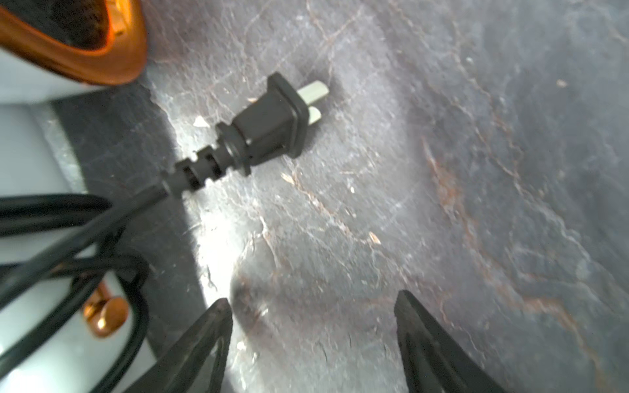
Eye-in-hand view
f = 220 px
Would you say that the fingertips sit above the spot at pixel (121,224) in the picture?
no

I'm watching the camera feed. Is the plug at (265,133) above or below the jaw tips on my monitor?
above

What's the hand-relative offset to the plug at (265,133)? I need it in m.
left 0.014 / up 0.073 / forward 0.004

